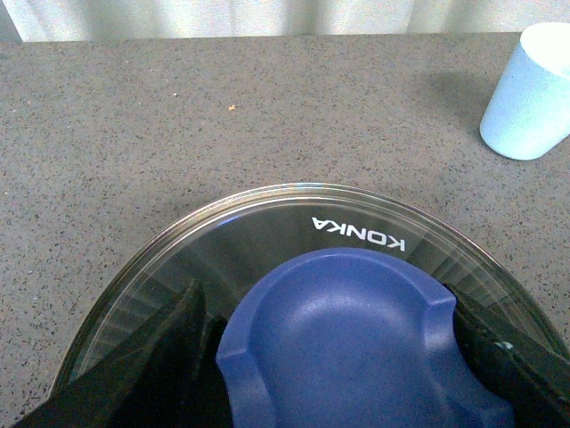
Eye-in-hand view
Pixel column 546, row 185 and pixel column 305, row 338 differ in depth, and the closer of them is pixel column 305, row 338.
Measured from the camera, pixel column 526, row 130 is 27.2 cm away.
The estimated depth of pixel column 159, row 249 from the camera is 13.8 cm.
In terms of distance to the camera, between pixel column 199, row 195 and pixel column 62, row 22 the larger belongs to pixel column 62, row 22.
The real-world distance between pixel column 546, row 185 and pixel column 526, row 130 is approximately 5.0 cm.
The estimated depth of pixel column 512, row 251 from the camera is 24.8 cm.
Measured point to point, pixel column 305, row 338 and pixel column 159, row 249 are 7.9 cm apart.
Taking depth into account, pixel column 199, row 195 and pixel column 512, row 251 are 22.7 cm apart.
